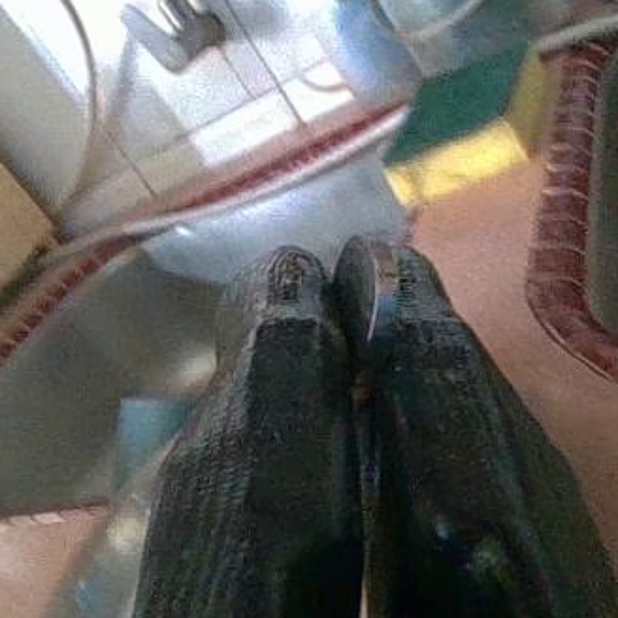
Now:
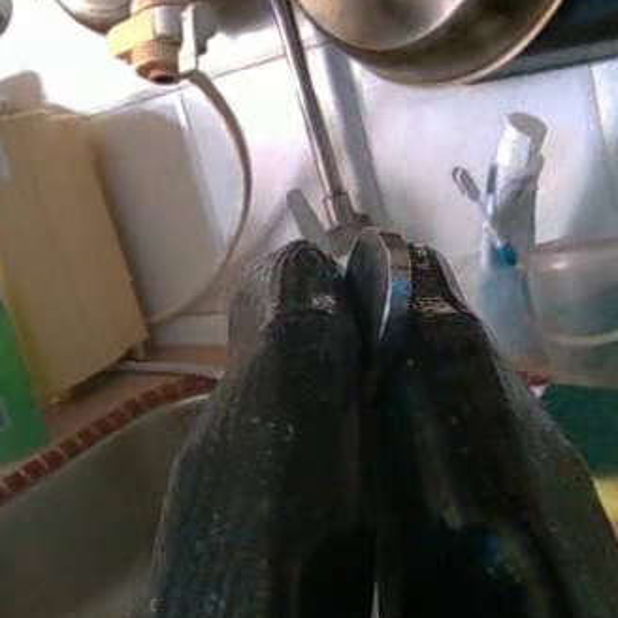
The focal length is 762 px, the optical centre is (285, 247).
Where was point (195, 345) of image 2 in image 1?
[103, 217]
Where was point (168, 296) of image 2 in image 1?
[57, 179]
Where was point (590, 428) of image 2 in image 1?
[466, 98]
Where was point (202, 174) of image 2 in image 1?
[35, 36]
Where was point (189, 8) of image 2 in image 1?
out of view
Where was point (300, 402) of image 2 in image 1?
on the gripper
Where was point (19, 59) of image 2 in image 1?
out of view
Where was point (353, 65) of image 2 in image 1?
out of view
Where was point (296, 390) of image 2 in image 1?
on the gripper
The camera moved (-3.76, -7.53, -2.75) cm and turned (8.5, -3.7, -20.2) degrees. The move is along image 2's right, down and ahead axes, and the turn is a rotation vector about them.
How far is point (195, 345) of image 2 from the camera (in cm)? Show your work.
Match in image 1: (103, 217)
Lens distortion: small
Corrected for the turn = (103, 217) rotated by (-8.5, 3.7, 20.2) degrees = (155, 276)
Shift in y = 276 − 345 = -69 px
Pixels from centre = 276 − 247 = 29 px
Depth = (focal length × move down − pixels from centre × move ahead) / shift = (762 × (-7.53) − 29 × (-2.75)) / (-69) = (-5737.86 − (-79.75)) / (-69) = -5658.11 / (-69) = 82.0 cm
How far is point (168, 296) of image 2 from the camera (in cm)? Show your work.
Match in image 1: (57, 179)
Lens distortion: small
Corrected for the turn = (57, 179) rotated by (-8.5, 3.7, 20.2) degrees = (127, 226)
Shift in y = 226 − 296 = -70 px
Pixels from centre = 226 − 247 = -21 px
Depth = (focal length × move down − pixels from centre × move ahead) / shift = (762 × (-7.53) − (-21) × (-2.75)) / (-70) = (-5737.86 − 57.75) / (-70) = -5795.61 / (-70) = 82.8 cm
